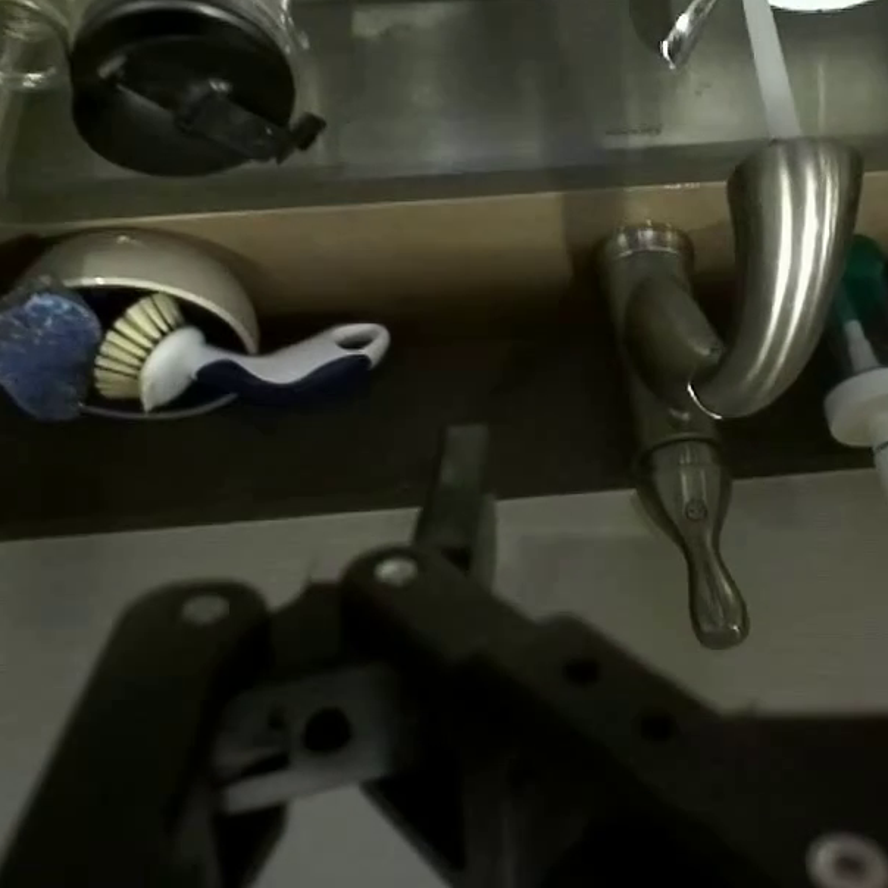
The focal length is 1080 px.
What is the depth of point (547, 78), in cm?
65.2
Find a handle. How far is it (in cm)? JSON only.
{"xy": [318, 368], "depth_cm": 62.8}
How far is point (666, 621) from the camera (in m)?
0.636
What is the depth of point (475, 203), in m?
0.602
